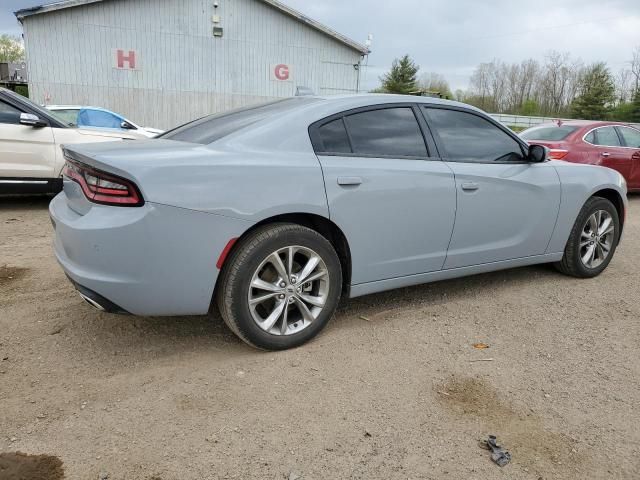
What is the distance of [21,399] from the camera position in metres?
2.53

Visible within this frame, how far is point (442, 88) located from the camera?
62.5 metres

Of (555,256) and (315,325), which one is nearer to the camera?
(315,325)

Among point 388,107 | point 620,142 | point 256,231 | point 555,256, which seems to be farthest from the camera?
point 620,142

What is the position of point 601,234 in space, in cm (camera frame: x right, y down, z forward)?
(253, -5, 469)

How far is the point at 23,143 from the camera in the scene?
6.80 metres

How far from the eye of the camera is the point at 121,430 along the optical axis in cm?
234

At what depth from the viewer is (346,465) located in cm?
216

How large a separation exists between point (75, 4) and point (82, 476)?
20027mm

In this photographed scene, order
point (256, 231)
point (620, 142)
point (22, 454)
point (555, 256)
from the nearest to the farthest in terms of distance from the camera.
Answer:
1. point (22, 454)
2. point (256, 231)
3. point (555, 256)
4. point (620, 142)

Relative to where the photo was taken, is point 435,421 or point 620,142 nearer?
point 435,421

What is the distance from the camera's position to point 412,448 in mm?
2287

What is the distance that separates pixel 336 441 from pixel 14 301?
267 centimetres

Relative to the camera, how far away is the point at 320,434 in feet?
7.75

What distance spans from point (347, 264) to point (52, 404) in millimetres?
1775

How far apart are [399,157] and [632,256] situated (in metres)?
3.65

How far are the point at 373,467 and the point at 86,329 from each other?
2.08 metres

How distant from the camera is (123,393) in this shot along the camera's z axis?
8.61ft

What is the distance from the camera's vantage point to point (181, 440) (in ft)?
7.47

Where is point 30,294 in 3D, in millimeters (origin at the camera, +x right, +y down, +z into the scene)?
(-2129, 401, 3834)

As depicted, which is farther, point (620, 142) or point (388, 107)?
point (620, 142)

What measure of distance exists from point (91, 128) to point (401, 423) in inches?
268

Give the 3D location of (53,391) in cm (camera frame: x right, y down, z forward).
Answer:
(-134, 76, 262)
